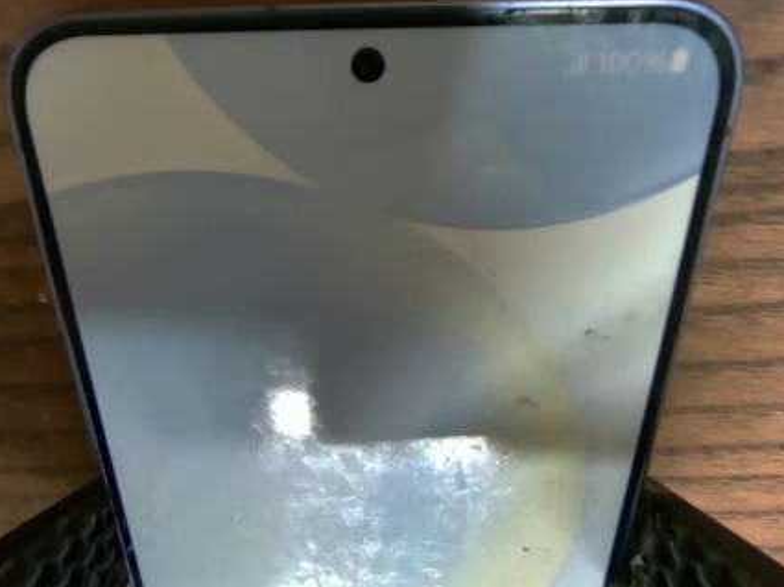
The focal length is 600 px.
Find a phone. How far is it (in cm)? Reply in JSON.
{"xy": [371, 196], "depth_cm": 6.6}
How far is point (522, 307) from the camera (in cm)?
7.2
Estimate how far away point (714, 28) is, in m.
0.060
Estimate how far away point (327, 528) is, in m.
0.088
